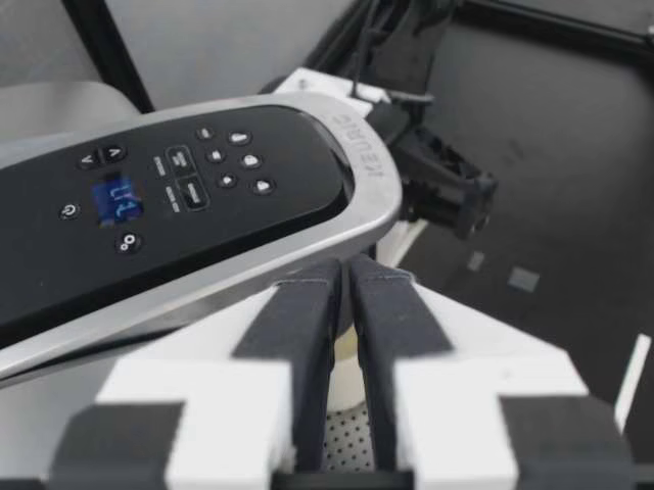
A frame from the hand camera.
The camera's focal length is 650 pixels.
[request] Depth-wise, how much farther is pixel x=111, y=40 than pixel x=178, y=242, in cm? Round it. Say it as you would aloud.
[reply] Nineteen centimetres.
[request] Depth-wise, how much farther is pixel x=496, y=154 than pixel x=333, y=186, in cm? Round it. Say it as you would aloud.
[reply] Thirty-six centimetres.
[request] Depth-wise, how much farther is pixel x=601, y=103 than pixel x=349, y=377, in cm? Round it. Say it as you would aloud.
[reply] Fifteen centimetres.
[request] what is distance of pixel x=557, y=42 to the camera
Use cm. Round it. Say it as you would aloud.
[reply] Seventy-one centimetres.
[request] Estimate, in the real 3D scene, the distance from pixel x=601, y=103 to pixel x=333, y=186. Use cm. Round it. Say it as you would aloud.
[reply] Forty-seven centimetres.
